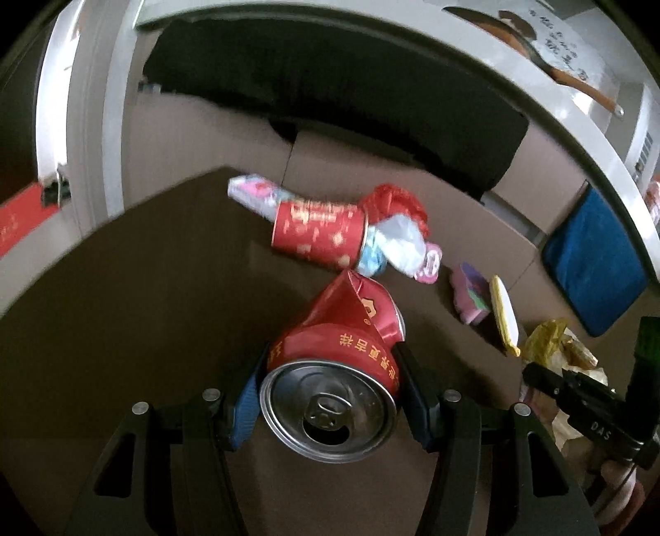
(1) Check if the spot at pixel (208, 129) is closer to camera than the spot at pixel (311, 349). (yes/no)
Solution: no
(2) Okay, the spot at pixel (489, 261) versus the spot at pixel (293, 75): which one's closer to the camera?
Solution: the spot at pixel (293, 75)
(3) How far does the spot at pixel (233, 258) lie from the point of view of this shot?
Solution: 8.7 inches
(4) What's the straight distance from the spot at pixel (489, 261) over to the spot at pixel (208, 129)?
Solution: 21.1 inches
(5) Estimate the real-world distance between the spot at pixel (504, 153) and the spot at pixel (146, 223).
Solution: 17.4 inches
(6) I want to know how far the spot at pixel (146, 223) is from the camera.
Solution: 8.2 inches
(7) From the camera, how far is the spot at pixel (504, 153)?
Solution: 10.0 inches
